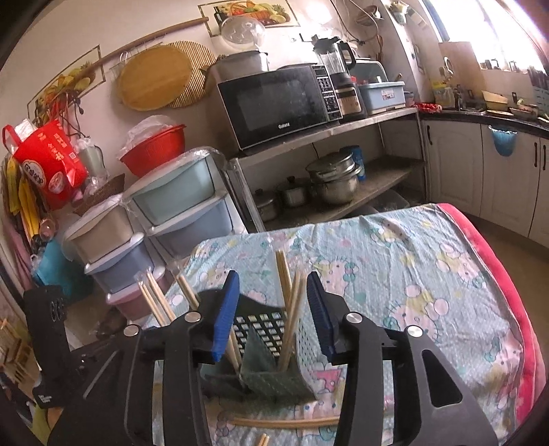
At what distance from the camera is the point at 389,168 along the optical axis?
44.78 inches

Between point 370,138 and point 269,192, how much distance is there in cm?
89.1

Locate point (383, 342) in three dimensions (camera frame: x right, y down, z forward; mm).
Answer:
(41, 44, 62)

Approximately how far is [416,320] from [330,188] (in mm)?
719

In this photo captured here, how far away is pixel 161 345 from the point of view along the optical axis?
64mm

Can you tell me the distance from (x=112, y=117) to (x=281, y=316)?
112.0cm

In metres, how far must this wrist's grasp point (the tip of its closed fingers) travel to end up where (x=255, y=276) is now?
0.351

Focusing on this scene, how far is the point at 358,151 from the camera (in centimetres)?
102.6

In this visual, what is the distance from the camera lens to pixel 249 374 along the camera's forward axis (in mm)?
165

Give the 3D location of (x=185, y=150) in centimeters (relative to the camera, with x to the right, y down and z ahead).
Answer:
(-41.8, -36.1, 90.9)

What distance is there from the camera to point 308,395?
196mm

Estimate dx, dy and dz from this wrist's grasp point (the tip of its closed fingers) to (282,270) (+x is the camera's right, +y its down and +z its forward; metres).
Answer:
(0.008, 0.007, 0.075)

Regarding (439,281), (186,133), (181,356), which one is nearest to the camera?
(181,356)

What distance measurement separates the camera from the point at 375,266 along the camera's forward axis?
363 mm

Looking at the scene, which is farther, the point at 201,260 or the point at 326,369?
the point at 201,260

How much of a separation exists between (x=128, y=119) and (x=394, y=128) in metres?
1.620

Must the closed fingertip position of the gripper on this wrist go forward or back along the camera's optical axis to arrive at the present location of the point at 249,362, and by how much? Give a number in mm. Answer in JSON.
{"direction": "forward", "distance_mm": 61}

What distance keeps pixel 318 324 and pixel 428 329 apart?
0.260 metres

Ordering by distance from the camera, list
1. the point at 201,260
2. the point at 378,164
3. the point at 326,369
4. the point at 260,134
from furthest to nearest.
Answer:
the point at 378,164, the point at 260,134, the point at 201,260, the point at 326,369

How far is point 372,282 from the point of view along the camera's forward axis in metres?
0.336

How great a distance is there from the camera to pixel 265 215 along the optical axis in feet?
3.325

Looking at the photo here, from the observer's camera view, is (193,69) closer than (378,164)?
Yes

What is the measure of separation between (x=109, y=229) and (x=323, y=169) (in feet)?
2.913

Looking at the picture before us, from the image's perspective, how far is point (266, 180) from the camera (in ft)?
3.626

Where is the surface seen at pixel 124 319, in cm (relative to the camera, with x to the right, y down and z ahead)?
(-79.4, 50.3, 83.9)

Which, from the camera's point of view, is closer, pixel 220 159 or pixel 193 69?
pixel 220 159

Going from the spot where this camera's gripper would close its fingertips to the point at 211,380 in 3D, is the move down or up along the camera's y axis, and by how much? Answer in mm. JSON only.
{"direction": "down", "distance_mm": 139}
